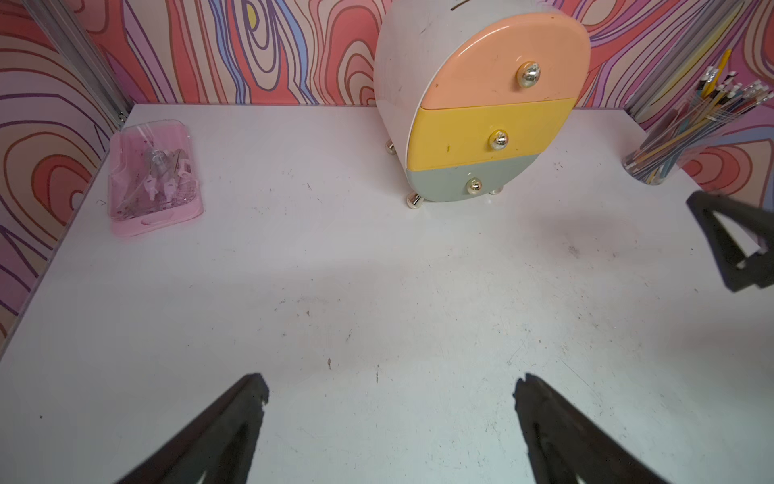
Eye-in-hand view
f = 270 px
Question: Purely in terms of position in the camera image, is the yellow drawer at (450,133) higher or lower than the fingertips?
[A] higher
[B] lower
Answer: [A]

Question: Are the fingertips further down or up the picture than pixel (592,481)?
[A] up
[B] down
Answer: [A]

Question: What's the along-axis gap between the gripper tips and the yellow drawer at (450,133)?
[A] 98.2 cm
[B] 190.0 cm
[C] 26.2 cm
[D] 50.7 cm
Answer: [C]

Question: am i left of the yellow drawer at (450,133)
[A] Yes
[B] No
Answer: [A]

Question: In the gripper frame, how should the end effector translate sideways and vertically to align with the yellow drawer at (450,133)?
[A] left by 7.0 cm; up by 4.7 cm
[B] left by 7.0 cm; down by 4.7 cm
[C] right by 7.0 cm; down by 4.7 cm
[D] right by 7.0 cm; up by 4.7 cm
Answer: [D]

